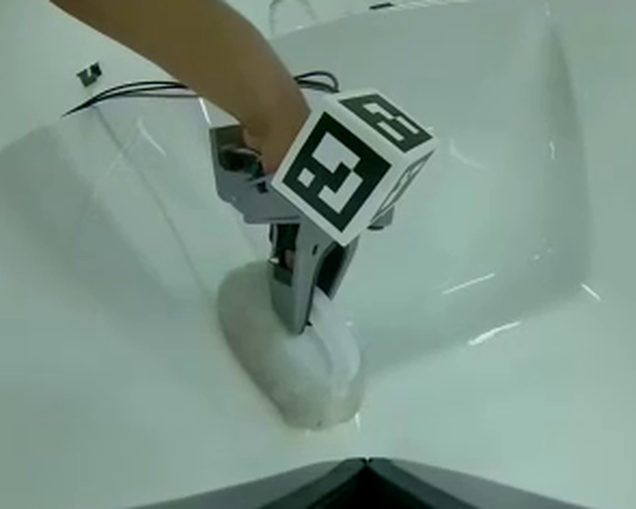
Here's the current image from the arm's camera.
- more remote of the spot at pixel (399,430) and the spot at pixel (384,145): The spot at pixel (399,430)
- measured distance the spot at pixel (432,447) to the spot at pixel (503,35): 63.2 cm
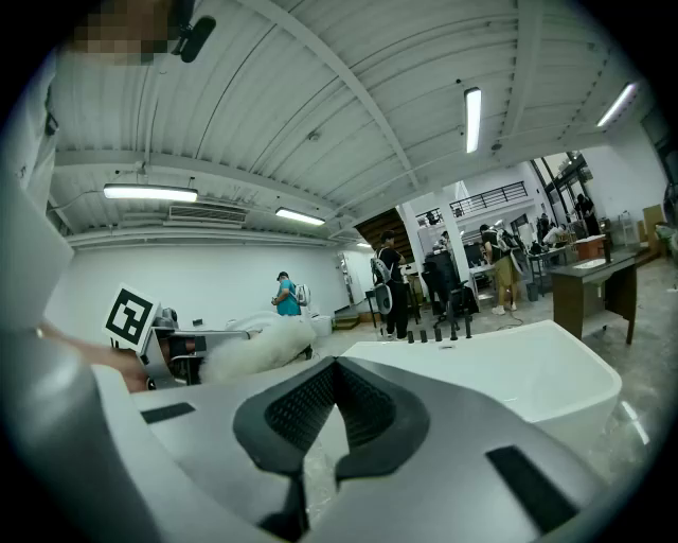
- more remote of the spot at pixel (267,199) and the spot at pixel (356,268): The spot at pixel (356,268)
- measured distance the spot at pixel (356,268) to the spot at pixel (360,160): 413.8 cm
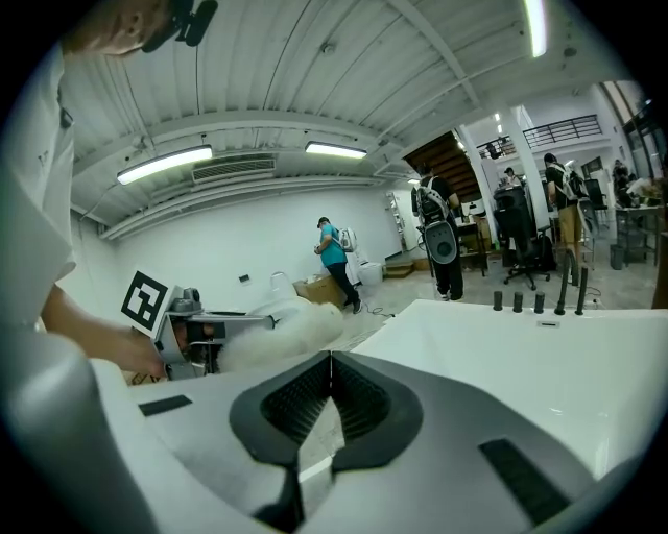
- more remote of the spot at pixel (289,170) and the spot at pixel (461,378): The spot at pixel (289,170)
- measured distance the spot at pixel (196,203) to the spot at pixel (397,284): 390.1 cm
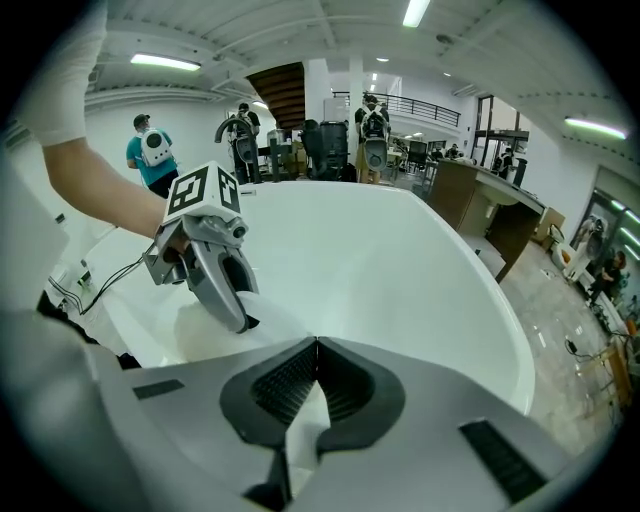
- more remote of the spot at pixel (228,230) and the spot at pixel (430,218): The spot at pixel (430,218)
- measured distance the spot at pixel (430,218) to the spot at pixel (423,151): 439.2 cm
